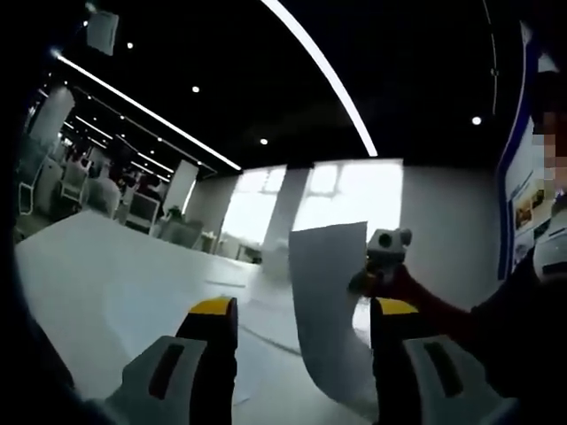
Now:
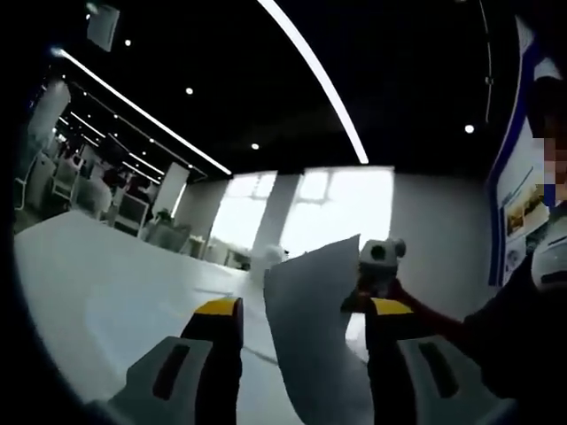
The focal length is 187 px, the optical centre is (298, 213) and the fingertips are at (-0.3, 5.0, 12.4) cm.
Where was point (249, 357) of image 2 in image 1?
[264, 345]
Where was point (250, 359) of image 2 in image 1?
[265, 347]
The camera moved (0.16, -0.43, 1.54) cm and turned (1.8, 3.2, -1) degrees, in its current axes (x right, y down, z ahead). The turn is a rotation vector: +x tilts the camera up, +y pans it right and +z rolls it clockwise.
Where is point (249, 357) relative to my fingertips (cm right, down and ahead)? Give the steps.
In image 1: (264, 345)
Lens distortion: too large to triangulate
Depth by eye ≈ 23.7 cm
Right of the camera ≈ -8.3 cm
Down from the camera ≈ 24.2 cm
Offset = (right, down, depth) − fingertips = (-8.3, 24.2, 23.7) − (-0.3, 5.0, 12.4) = (-8.0, 19.2, 11.3) cm
Between the fingers? no
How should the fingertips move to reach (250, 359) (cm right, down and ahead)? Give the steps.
In image 1: (265, 347)
Lens distortion: too large to triangulate
Depth by eye ≈ 22.9 cm
Right of the camera ≈ -7.9 cm
Down from the camera ≈ 24.1 cm
Offset = (right, down, depth) − fingertips = (-7.9, 24.1, 22.9) − (-0.3, 5.0, 12.4) = (-7.6, 19.1, 10.5) cm
Between the fingers? no
